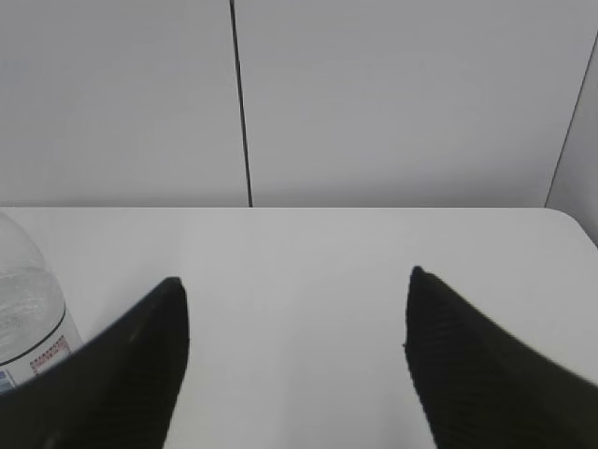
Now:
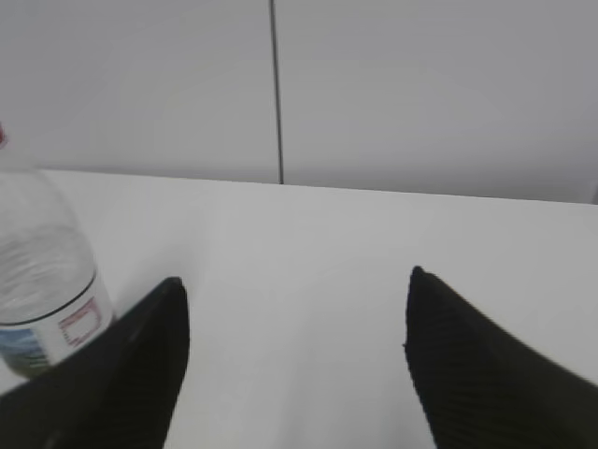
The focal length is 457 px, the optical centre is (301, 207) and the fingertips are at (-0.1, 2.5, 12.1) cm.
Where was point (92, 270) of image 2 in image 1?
[62, 308]
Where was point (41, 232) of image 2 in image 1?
[11, 274]
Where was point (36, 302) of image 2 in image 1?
[9, 344]
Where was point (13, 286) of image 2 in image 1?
out of view
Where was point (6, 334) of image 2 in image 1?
out of view
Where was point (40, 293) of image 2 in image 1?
[12, 335]
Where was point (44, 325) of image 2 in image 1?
[16, 367]
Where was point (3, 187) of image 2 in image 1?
out of view
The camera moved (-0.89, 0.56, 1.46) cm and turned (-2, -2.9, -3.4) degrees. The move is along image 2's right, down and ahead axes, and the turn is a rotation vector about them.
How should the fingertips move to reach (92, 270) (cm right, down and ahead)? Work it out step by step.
Same point in image 1: (62, 308)
Lens distortion: small
With the camera's turn undone = (62, 308) rotated by (2, 2.9, 3.4) degrees = (87, 276)
Parallax in y = 276 - 270 = 6 px, too small to triangulate
Estimated depth ≈ 25.5 cm
Right of the camera ≈ -11.5 cm
Down from the camera ≈ 3.5 cm
Offset = (right, down, depth) - fingertips = (-11.5, 3.5, 25.5) - (-0.1, 2.5, 12.1) = (-11.4, 1.0, 13.4) cm
Would the fingertips close on that exact spot? no
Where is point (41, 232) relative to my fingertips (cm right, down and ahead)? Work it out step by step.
Same point in image 1: (11, 274)
Lens distortion: small
With the camera's turn undone = (11, 274) rotated by (2, 2.9, 3.4) degrees = (41, 240)
Parallax in y = 240 - 232 = 8 px, too small to triangulate
Estimated depth ≈ 23.5 cm
Right of the camera ≈ -13.2 cm
Down from the camera ≈ 1.3 cm
Offset = (right, down, depth) - fingertips = (-13.2, 1.3, 23.5) - (-0.1, 2.5, 12.1) = (-13.1, -1.2, 11.4) cm
Would the fingertips close on that exact spot? no
